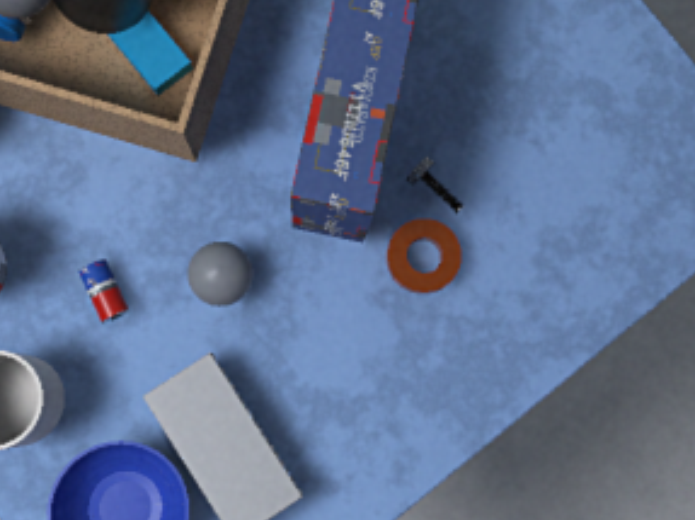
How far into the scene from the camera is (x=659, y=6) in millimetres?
2060

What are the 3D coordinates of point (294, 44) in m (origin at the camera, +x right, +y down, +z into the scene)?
(-0.049, -0.200, 1.091)

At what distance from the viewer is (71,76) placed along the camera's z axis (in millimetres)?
1077

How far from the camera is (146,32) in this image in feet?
3.472

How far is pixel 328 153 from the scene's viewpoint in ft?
2.976

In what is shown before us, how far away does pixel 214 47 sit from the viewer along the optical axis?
3.214 ft

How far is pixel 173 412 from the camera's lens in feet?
3.293

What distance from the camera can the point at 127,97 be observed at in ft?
3.530

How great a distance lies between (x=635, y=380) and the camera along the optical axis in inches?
77.95

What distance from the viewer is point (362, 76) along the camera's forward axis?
0.915 metres
